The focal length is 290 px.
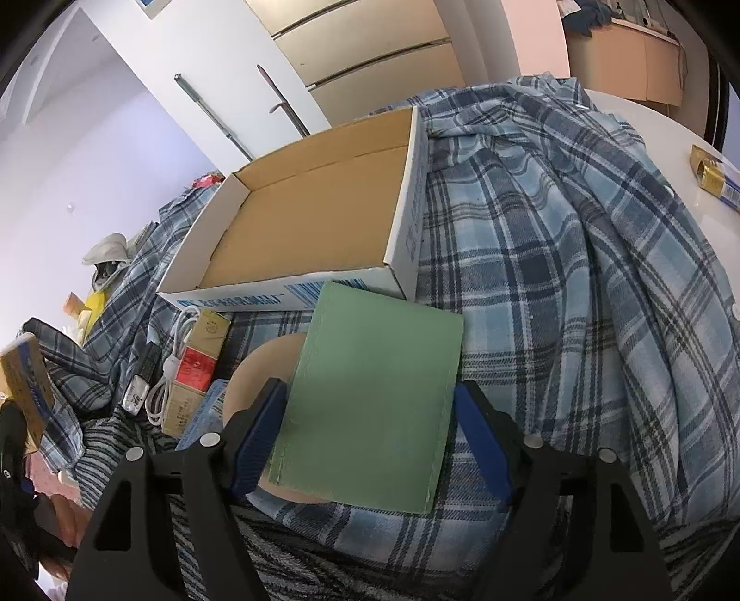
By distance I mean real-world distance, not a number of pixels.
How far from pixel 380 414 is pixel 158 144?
11.588ft

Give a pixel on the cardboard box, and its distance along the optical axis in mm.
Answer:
(319, 194), 251 mm

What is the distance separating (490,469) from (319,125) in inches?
65.74

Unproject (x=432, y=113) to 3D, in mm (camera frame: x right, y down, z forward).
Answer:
(69, -212, 250)

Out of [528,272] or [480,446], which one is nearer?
[480,446]

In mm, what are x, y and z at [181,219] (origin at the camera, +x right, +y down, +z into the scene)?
(-311, -149, 381)

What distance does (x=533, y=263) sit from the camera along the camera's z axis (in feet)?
0.449

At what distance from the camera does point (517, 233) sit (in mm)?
149

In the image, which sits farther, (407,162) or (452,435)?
(407,162)

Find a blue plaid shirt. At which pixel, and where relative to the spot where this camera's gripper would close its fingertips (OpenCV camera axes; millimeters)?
[578,259], offset (101, -60, -20)

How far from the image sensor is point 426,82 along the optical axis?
72.7 cm

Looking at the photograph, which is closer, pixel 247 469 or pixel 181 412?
pixel 247 469

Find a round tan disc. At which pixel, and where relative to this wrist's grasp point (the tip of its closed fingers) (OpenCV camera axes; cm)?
(258, 375), offset (-5.1, -0.7, -1.1)

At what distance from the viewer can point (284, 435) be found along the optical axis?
100 millimetres

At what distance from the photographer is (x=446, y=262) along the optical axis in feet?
0.532

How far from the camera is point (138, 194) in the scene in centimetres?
200.8

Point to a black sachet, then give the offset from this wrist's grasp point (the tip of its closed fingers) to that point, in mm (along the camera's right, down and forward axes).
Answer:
[143, 369], offset (-207, 19, 66)

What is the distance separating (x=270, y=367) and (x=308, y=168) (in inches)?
9.69

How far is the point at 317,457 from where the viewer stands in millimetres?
98

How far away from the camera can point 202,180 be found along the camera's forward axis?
2.420 meters

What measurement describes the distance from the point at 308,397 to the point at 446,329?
6.9 centimetres

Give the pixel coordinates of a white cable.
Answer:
[166, 369]
